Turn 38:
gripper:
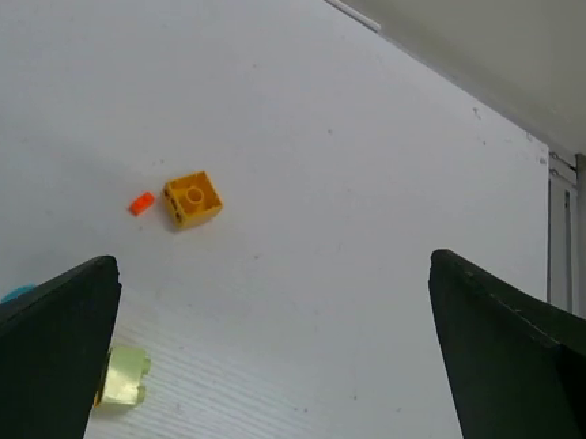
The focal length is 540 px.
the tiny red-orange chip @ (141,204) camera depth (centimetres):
37
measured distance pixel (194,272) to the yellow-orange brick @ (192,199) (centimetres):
5
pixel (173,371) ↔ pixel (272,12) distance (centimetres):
36
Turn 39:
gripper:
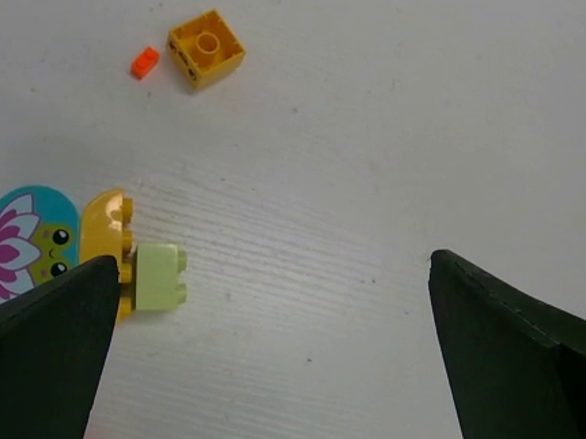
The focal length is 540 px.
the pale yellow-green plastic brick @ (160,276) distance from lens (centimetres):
25
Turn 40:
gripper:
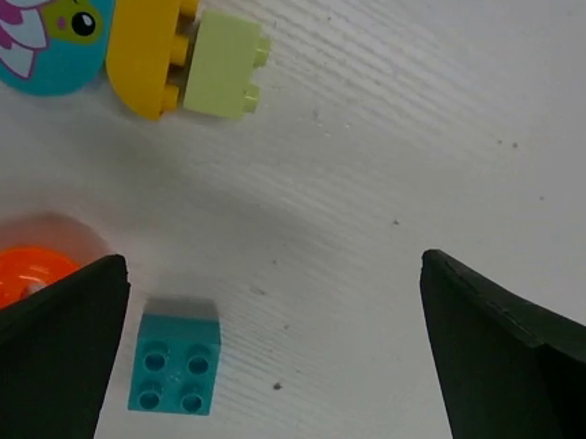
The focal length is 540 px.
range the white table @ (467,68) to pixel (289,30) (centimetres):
7
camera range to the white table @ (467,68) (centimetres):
21
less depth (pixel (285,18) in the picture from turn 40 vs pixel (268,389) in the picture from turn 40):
pixel (285,18) in the picture from turn 40
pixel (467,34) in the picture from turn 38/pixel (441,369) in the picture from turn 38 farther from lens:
pixel (467,34) in the picture from turn 38
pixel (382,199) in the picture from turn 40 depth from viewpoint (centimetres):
22
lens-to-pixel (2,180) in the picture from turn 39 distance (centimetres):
27
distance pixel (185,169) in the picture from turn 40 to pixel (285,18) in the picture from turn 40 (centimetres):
7
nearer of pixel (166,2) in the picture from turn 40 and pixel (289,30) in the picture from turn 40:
pixel (166,2) in the picture from turn 40
